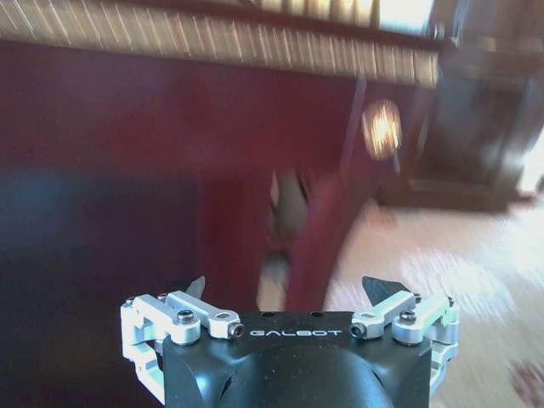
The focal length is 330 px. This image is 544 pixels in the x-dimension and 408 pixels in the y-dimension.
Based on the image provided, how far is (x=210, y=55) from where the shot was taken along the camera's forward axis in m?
0.259

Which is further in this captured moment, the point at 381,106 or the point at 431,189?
the point at 431,189

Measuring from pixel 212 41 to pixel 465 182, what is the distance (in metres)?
2.033

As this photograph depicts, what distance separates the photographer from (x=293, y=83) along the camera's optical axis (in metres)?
0.289

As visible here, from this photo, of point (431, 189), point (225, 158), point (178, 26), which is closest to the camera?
point (178, 26)

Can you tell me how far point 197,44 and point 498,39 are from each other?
1.811m

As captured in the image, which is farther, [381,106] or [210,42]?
[381,106]

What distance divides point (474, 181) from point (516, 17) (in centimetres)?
82.9

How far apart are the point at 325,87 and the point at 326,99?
0.011 metres

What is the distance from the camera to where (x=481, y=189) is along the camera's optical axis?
76.18 inches

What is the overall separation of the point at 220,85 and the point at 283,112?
6.1cm

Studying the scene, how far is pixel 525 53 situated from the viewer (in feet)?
5.051

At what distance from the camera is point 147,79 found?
0.254m

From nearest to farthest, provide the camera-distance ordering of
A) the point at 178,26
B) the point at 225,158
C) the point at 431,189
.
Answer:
the point at 178,26 < the point at 225,158 < the point at 431,189

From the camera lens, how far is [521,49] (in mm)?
1536

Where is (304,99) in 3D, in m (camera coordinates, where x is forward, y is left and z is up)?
(0.298, -0.033, 0.095)

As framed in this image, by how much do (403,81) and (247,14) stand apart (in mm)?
160

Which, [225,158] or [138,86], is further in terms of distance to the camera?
[225,158]

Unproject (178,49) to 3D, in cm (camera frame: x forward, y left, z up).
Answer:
(25.2, 6.8, 11.9)

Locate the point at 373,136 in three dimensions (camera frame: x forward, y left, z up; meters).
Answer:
(0.332, -0.105, 0.070)

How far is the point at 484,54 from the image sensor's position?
1.549 m

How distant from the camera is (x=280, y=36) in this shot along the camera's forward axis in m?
0.269

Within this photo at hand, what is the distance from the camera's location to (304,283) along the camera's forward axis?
0.493 metres
